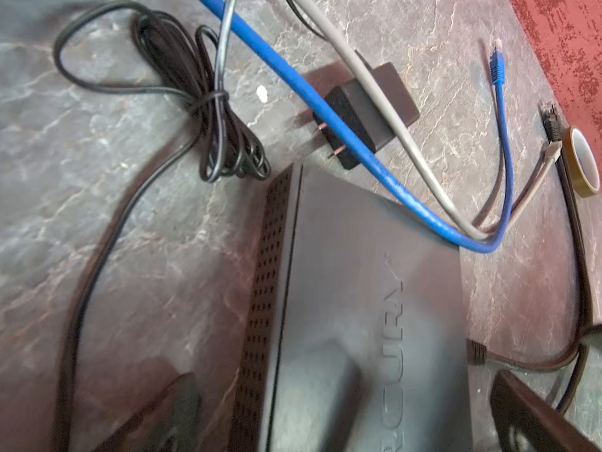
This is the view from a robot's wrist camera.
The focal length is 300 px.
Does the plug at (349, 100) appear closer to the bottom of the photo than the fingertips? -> No.
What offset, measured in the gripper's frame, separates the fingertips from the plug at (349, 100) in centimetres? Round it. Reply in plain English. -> 0 cm right, 7 cm up and 9 cm forward to get there.
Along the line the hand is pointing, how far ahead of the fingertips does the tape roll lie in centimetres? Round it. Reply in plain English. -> Approximately 32 cm.
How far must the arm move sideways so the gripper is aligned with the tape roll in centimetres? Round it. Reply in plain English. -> Approximately 30 cm right.
